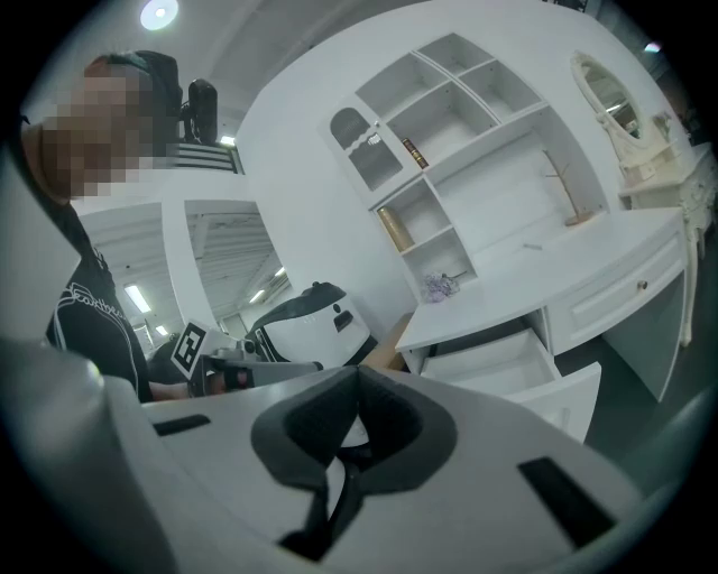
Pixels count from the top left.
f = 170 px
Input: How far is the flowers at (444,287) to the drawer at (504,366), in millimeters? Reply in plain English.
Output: The segment joining the flowers at (444,287) and the drawer at (504,366) has a length of 359 millimetres.
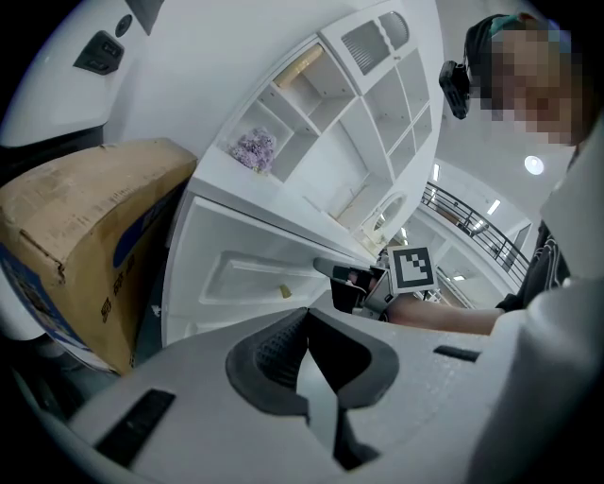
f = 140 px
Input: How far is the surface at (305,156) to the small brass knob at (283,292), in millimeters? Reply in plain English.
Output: The segment joining the surface at (305,156) and the small brass knob at (283,292) has a length of 484 millimetres.
